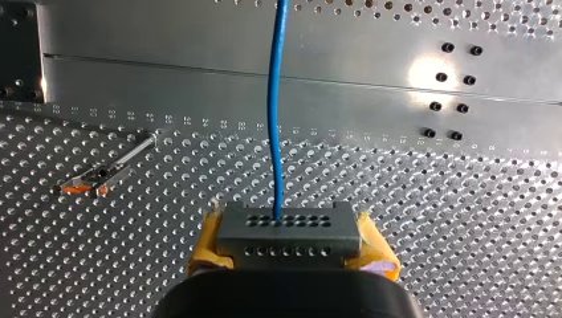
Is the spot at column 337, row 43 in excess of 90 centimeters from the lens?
no
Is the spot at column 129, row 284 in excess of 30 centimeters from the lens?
yes
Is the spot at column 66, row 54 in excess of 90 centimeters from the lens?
no
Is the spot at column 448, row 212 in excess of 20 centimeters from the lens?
yes
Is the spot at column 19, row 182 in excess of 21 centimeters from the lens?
yes
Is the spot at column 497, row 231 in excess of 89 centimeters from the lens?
no
